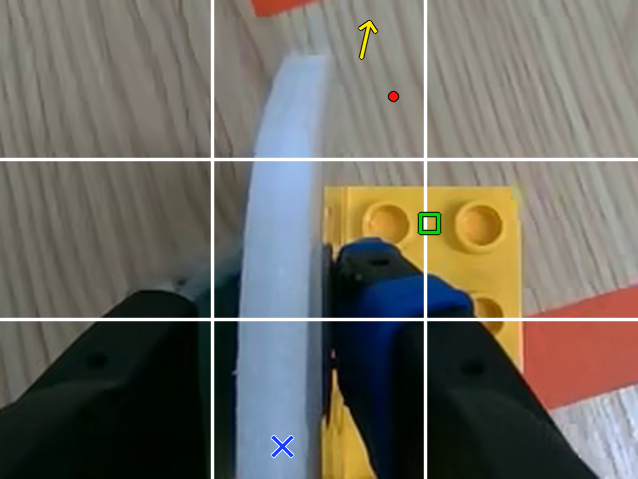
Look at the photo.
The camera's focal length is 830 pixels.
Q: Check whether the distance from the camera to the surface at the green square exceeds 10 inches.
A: no
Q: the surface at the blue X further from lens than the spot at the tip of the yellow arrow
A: no
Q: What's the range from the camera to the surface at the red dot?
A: 7.4 inches
